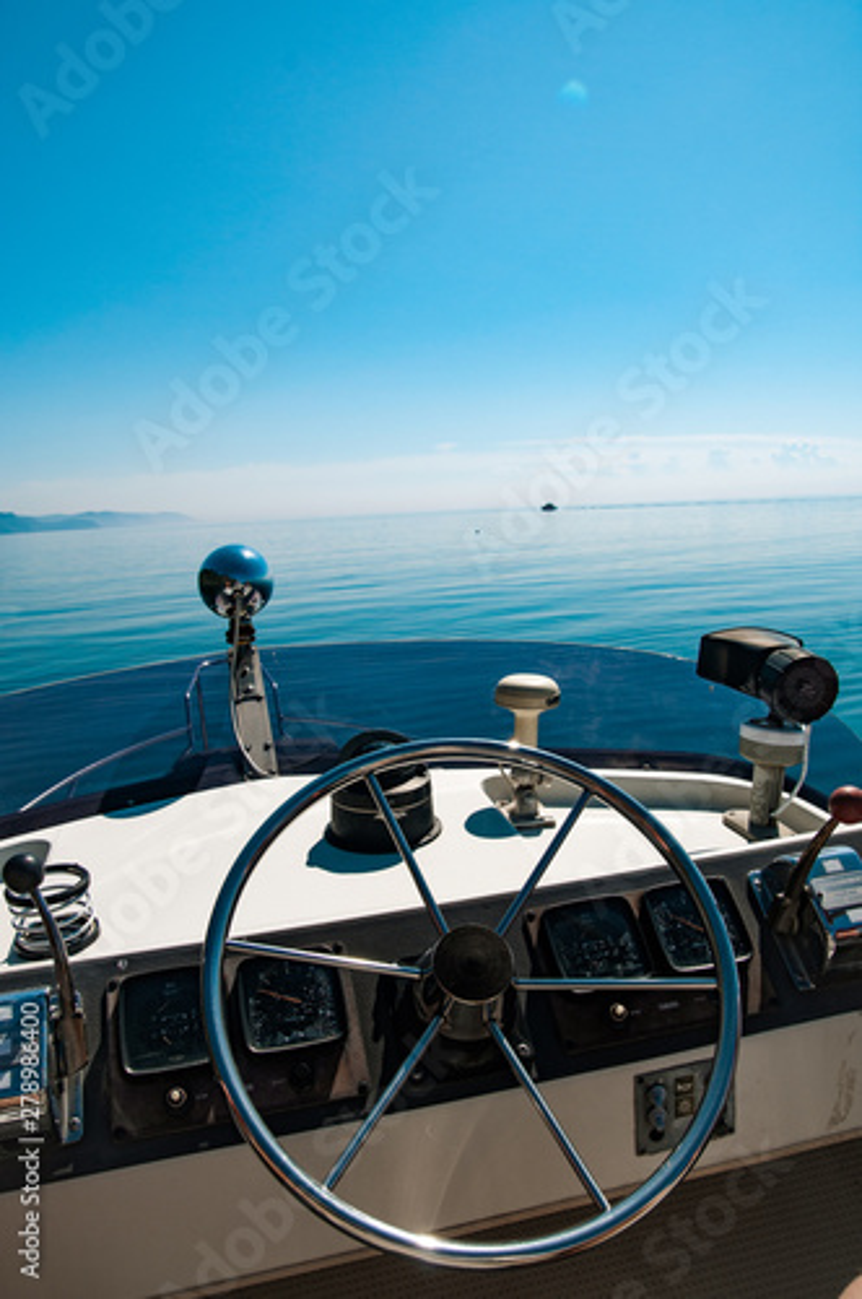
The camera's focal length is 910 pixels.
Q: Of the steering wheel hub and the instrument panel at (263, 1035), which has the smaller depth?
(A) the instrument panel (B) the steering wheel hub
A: (B) the steering wheel hub
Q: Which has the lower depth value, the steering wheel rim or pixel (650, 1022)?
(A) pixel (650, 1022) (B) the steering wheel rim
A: (B) the steering wheel rim
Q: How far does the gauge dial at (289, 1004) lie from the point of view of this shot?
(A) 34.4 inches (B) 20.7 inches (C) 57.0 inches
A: (A) 34.4 inches
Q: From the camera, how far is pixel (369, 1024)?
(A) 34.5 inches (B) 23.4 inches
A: (A) 34.5 inches
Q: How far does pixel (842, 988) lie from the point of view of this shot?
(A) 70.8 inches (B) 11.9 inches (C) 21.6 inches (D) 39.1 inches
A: (D) 39.1 inches
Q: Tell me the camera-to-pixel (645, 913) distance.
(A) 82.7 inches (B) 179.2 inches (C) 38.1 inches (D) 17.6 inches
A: (C) 38.1 inches
